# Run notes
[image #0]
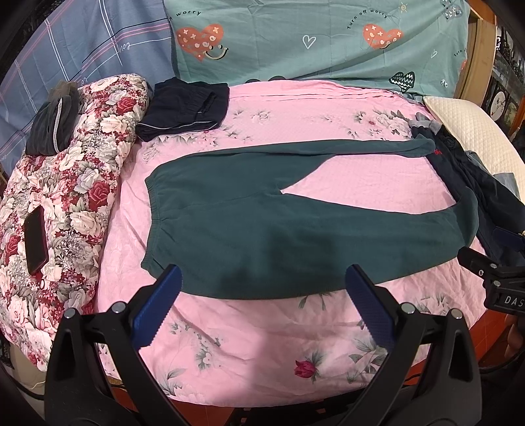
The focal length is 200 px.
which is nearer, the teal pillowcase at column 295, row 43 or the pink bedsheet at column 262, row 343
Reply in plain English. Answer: That would be the pink bedsheet.
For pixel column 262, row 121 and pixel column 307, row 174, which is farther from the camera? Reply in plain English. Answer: Pixel column 262, row 121, it's more distant.
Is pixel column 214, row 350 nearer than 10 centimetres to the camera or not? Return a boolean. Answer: False
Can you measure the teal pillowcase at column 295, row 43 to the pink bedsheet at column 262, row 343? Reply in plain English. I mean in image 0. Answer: About 75.5 centimetres, straight-line.
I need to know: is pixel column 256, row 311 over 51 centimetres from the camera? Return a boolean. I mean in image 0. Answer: False
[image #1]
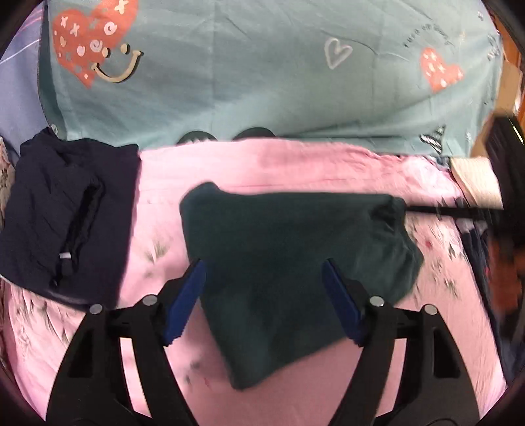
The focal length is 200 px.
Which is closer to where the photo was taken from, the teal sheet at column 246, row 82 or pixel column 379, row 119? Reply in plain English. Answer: The teal sheet at column 246, row 82 is closer.
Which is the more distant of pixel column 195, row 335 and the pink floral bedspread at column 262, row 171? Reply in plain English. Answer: The pink floral bedspread at column 262, row 171 is the farther one.
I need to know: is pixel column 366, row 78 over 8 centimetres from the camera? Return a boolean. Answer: True
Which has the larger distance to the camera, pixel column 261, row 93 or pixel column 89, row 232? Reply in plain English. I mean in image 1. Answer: That would be pixel column 261, row 93.
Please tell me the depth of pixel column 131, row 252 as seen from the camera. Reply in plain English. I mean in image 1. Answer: 16.1 centimetres from the camera.
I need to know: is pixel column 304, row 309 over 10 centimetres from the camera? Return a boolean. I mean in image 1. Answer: True
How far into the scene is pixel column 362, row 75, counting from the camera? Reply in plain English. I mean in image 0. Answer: I'd estimate 53.7 centimetres.
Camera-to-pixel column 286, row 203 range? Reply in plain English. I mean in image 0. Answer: It's about 33.4 centimetres away.
